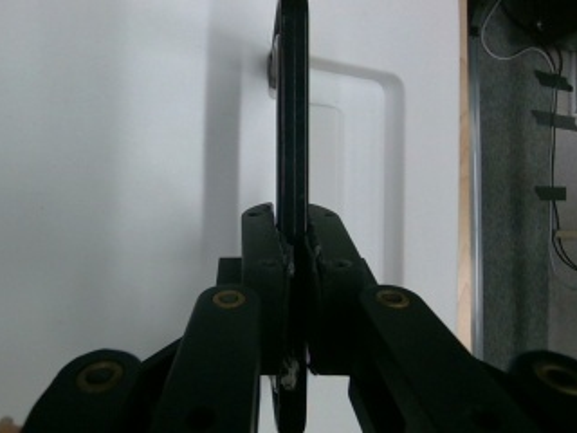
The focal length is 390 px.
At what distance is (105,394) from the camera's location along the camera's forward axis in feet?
0.169

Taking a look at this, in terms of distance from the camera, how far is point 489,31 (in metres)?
1.286

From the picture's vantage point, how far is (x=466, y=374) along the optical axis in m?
0.057

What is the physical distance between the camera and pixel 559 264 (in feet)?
4.573

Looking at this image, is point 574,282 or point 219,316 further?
point 574,282

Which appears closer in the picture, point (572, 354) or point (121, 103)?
point (121, 103)

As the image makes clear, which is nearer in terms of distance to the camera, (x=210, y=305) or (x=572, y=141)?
(x=210, y=305)

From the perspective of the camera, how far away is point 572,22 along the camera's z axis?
50.31 inches

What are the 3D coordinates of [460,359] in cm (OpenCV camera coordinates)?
(2.5, 2.1, 5.9)

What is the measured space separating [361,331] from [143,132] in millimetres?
134

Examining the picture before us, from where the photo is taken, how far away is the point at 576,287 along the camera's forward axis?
142.1 centimetres

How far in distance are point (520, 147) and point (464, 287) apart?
44.17 inches

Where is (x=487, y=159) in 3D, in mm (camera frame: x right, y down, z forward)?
(617, -177, 1275)

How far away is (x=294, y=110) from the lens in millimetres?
92

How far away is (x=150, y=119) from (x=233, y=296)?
12.2cm

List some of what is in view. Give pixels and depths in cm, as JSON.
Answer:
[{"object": "lid", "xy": [109, 181], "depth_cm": 16.2}, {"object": "handle", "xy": [291, 109], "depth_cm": 9.2}]

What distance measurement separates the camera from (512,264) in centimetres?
131.2

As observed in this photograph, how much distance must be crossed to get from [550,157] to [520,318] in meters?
0.544
